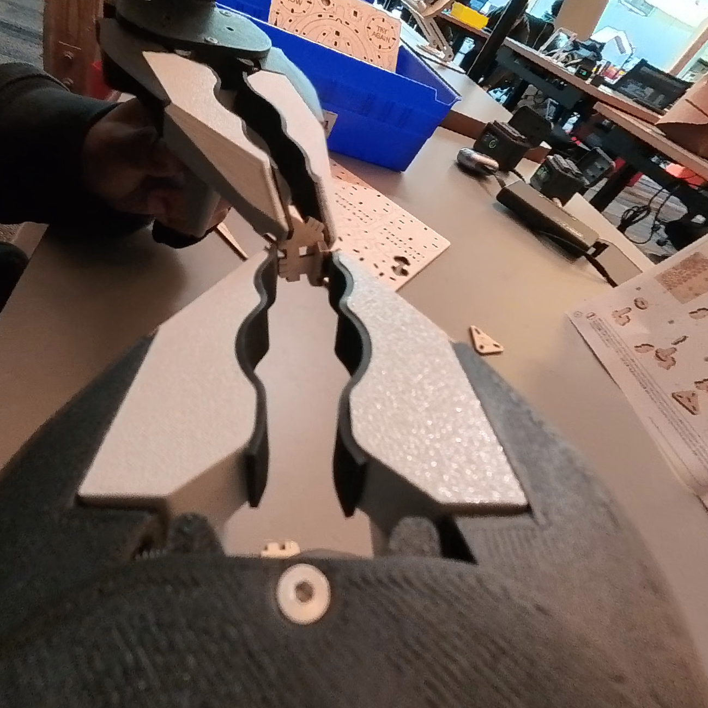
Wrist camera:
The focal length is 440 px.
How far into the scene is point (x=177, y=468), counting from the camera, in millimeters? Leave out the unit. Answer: 68
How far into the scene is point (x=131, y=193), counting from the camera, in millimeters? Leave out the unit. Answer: 216
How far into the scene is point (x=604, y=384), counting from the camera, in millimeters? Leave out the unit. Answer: 398
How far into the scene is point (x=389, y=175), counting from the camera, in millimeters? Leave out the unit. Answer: 513
